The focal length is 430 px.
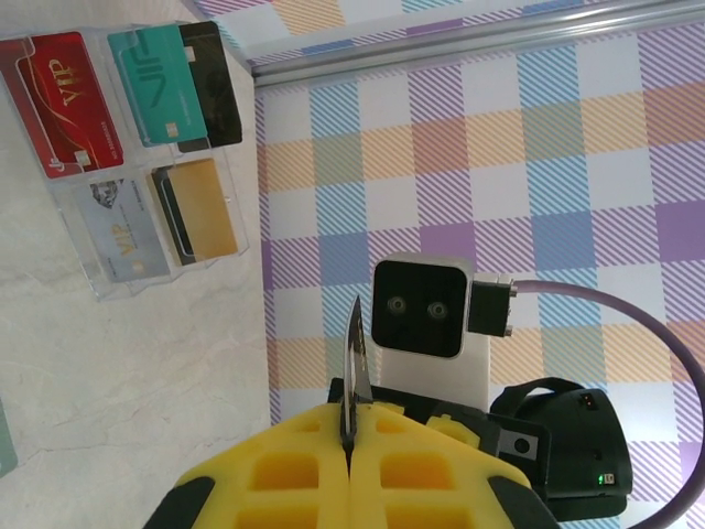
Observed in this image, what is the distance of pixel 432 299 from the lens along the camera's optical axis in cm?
18.6

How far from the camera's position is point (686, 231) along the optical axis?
2.086 feet

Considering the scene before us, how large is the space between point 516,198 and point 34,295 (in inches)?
25.37

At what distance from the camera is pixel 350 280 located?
74.8 cm

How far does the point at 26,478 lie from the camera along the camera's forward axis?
0.288 meters

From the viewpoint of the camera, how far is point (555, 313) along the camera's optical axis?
662 millimetres

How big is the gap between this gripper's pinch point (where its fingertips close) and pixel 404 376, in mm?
111

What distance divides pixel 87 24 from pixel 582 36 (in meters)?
0.686

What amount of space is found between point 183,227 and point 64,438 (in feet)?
0.608

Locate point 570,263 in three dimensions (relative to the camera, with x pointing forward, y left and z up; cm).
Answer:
(67.3, -35.0, 0.3)

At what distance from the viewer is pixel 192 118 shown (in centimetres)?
35.7

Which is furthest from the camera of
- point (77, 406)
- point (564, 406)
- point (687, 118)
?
point (687, 118)

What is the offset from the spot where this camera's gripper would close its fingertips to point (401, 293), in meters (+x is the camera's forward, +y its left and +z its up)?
(0.096, -0.023, 0.023)

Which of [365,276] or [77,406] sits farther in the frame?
[365,276]

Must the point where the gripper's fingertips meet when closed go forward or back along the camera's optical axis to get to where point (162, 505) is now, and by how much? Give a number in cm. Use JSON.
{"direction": "back", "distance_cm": 3.6}

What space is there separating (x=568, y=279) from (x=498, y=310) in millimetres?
565

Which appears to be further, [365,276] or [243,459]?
[365,276]

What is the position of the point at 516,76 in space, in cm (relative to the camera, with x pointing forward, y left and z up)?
(70.2, -27.8, 31.0)

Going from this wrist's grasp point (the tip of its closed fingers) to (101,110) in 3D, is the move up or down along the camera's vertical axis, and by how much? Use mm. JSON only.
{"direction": "up", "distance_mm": 148}

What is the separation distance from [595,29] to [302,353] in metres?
0.701

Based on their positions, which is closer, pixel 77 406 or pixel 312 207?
pixel 77 406

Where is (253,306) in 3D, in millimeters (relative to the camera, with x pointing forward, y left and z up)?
(654, 139, -62)

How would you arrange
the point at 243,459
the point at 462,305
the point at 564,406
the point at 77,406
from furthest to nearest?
the point at 77,406
the point at 564,406
the point at 462,305
the point at 243,459

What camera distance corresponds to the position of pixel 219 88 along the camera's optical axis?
1.173 ft

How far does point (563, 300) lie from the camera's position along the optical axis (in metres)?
0.660

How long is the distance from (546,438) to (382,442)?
13.8cm

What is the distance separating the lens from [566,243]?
67.5 cm
